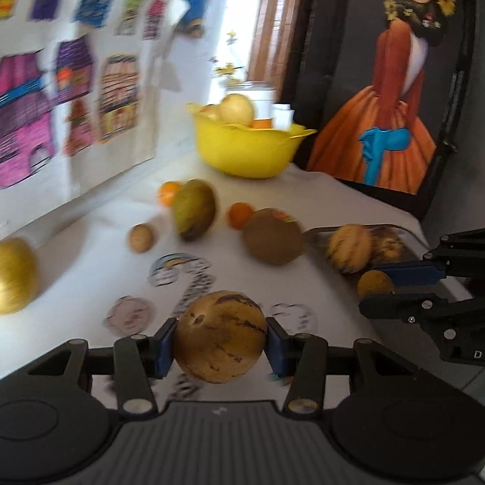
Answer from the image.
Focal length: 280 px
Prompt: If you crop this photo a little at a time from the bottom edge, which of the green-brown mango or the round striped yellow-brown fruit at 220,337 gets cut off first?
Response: the round striped yellow-brown fruit

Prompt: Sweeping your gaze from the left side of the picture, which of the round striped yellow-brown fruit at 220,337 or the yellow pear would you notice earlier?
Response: the yellow pear

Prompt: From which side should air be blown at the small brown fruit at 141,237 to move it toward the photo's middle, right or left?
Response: left

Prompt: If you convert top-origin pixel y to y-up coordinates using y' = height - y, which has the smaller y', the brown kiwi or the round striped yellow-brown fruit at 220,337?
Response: the round striped yellow-brown fruit

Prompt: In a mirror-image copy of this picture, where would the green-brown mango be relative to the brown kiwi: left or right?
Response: right

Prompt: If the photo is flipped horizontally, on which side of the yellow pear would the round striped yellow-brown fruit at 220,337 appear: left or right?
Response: left

